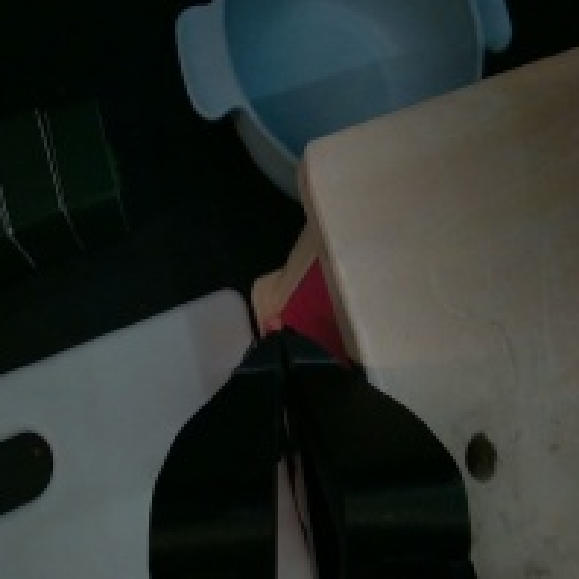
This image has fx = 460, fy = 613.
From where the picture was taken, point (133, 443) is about 0.224m away.
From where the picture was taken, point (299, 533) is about 0.236m away.
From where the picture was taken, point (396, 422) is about 0.088m away.
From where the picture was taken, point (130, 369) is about 0.230m away.
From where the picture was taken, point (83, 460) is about 0.216m away.
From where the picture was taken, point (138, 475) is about 0.222m away.
